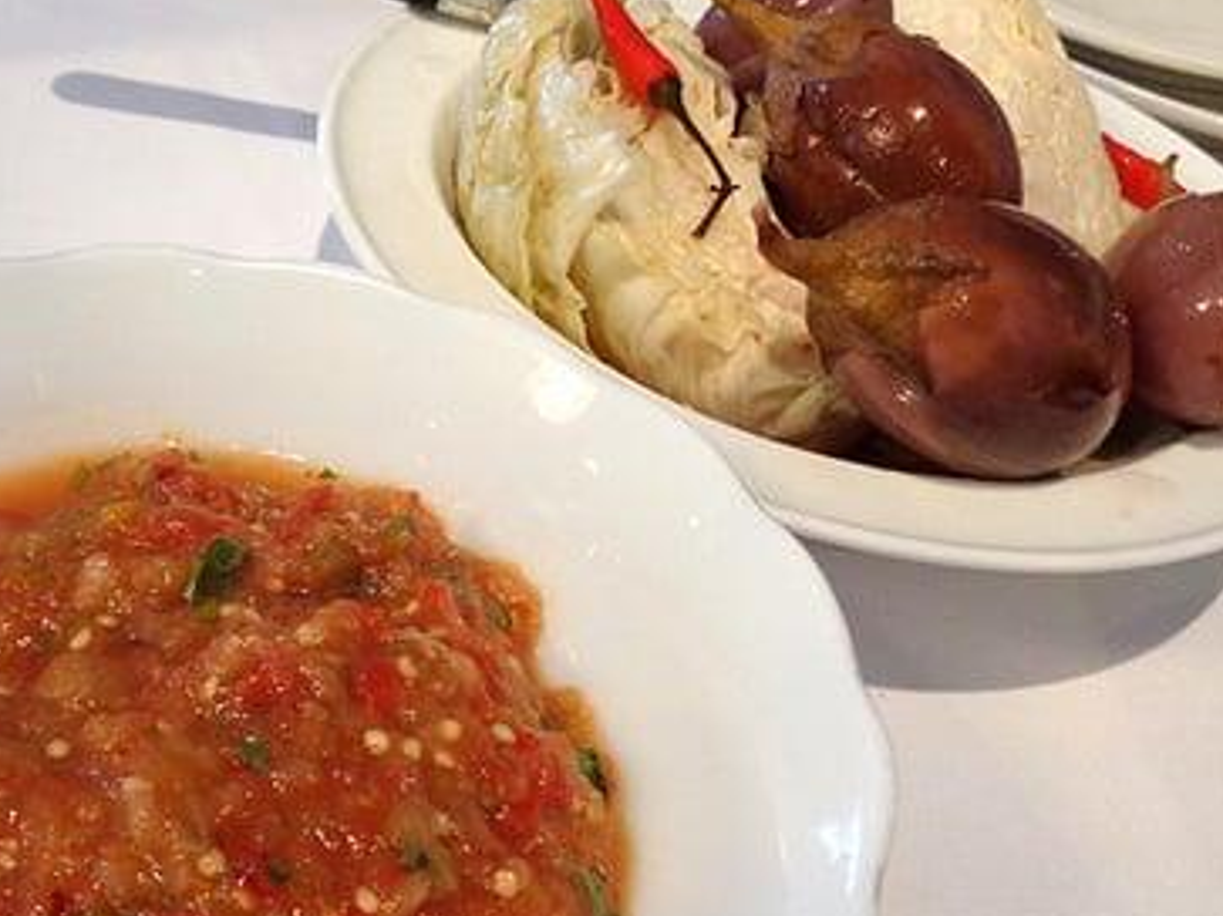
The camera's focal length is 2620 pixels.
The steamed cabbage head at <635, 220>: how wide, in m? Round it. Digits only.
0.05

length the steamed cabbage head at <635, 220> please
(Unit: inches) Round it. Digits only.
4

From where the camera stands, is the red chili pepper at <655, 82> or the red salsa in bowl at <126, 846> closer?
red salsa in bowl

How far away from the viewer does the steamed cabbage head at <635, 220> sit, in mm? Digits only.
487

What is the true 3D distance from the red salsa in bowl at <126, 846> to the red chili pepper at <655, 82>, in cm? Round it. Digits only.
20

